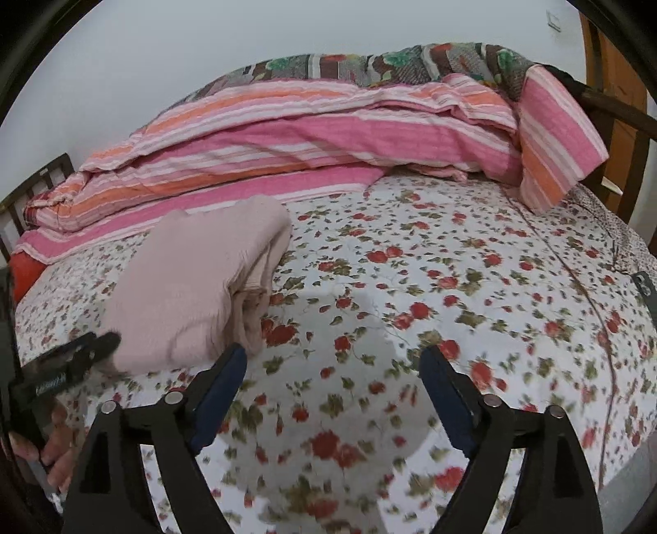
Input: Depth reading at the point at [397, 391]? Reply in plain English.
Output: The depth is 15.1 cm.
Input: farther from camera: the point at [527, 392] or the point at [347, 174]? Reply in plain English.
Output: Probably the point at [347, 174].
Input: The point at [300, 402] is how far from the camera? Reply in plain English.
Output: Around 15.2 cm.
